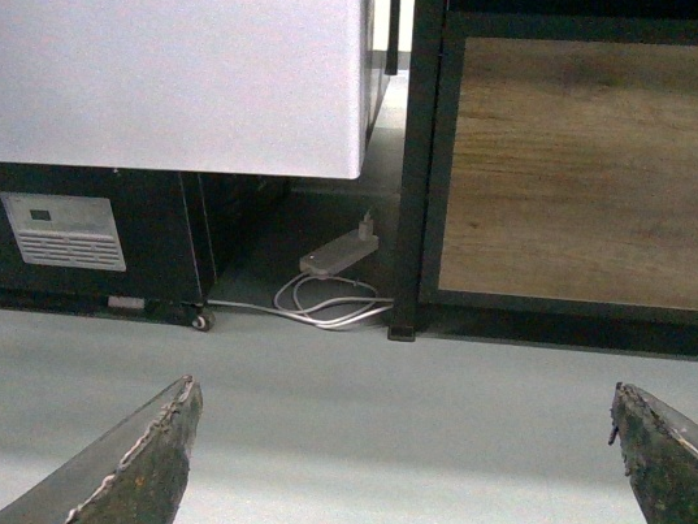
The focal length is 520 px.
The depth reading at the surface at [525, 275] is 902 mm.
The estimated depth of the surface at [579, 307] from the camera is 924 mm.
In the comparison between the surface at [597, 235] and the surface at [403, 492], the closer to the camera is the surface at [403, 492].
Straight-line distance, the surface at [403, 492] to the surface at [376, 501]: 42 mm.
